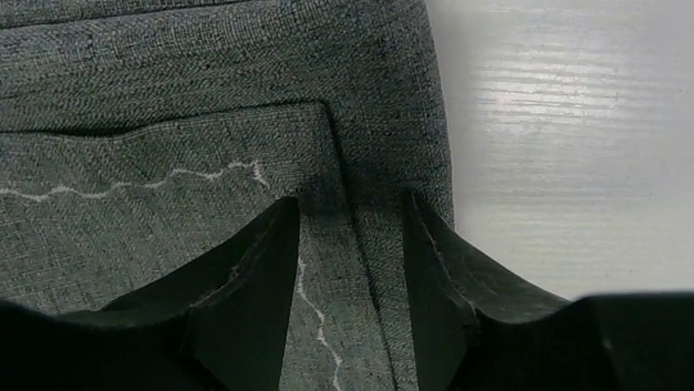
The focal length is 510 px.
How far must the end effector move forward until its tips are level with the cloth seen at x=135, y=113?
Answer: 0.7 in
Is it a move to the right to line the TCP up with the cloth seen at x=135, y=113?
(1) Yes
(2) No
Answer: (2)
